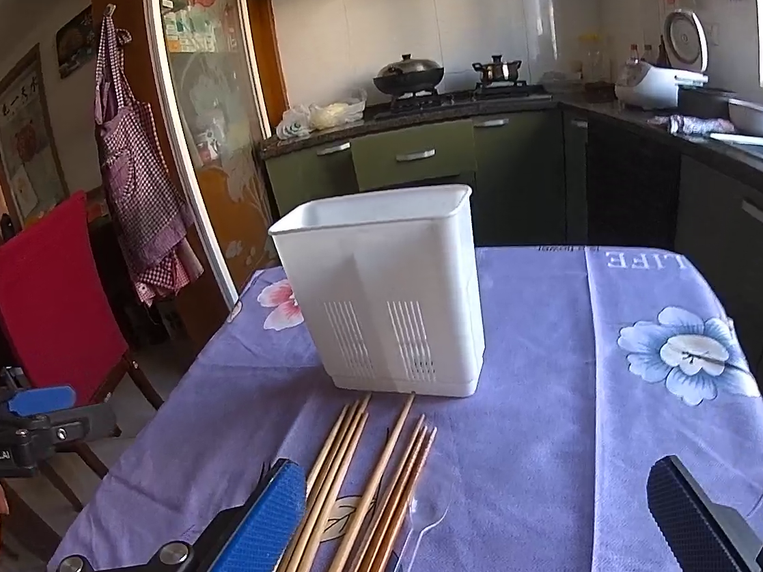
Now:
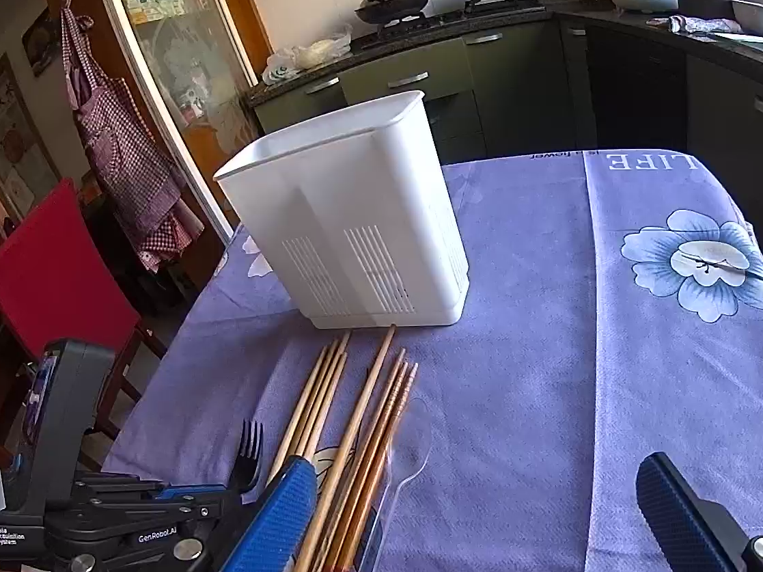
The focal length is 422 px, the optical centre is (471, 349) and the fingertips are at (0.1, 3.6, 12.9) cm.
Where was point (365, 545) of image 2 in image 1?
out of view
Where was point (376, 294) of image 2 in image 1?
[403, 363]
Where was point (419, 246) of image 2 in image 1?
[452, 324]
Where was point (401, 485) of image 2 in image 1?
[422, 532]
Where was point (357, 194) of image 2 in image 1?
[406, 271]
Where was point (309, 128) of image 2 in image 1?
[359, 201]
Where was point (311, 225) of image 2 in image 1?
[356, 292]
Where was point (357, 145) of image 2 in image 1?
[416, 229]
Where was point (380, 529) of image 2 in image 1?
[402, 570]
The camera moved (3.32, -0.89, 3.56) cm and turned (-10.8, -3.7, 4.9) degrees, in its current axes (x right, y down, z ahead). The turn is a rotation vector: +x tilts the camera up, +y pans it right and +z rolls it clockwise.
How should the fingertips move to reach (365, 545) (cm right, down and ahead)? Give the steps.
Match in image 1: out of view, so can't triangulate
Depth by eye ≈ 21.0 cm
Right of the camera ≈ -5.8 cm
Down from the camera ≈ 10.8 cm
From the fingertips = (right, down, depth) − fingertips = (-5.8, 10.8, 21.0) − (0.1, 3.6, 12.9) = (-5.9, 7.2, 8.1) cm
Between the fingers? no
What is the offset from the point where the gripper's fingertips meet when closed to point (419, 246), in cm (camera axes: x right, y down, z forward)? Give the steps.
Match in image 1: (452, 324)
Lens distortion: small
Without the rotation = (452, 324) rotated by (10.8, 3.7, -4.9) degrees = (474, 243)
Parallax in x = 474 − 419 = 55 px
Pixels from centre = 474 − 471 = 3 px
Depth = (focal length × move right − pixels from centre × move ahead) ÷ parallax = (422 × 3.32 − 3 × 3.56) ÷ 55 = (1401.04 − 10.68) ÷ 55 = 1390.36 ÷ 55 = 25.3 cm
Right of the camera = (x − centre x) × depth ÷ focal length = (419 − 471) × 25.3 ÷ 422 = -3.1 cm
Down from the camera = (y − centre y) × depth ÷ focal length = (246 − 349) × 25.3 ÷ 422 = -6.2 cm
From the fingertips = (right, down, depth) − fingertips = (-3.1, -6.2, 25.3) − (0.1, 3.6, 12.9) = (-3.2, -9.8, 12.4) cm
Between the fingers? no
